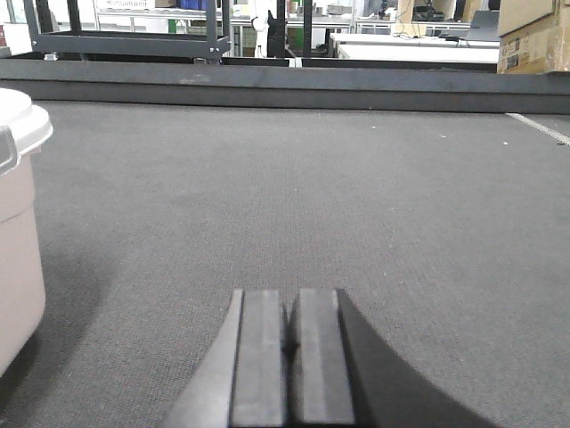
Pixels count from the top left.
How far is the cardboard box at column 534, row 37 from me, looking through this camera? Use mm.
Around 953 mm.
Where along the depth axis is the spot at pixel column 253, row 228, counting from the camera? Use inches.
Around 17.7 in.
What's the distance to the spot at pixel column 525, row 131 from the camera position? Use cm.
Around 76.9 cm.
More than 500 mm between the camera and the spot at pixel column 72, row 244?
No.
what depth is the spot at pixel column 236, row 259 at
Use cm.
Around 39.5 cm.
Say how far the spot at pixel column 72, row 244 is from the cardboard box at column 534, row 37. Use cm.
Around 99.2 cm.
